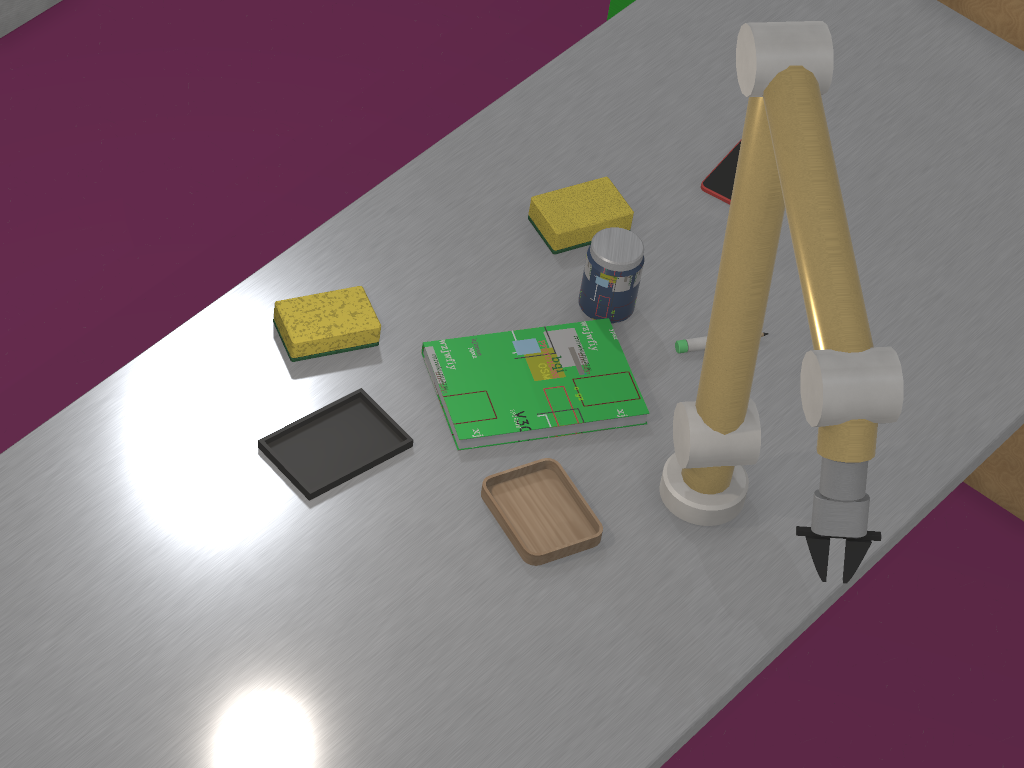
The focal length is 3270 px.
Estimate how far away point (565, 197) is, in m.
4.098
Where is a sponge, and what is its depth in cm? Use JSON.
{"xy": [578, 214], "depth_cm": 407.9}
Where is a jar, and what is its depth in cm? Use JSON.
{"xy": [612, 275], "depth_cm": 394.1}
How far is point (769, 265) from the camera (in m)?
3.570
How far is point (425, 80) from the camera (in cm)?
548.7
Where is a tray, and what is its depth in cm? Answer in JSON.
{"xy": [541, 511], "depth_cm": 377.7}
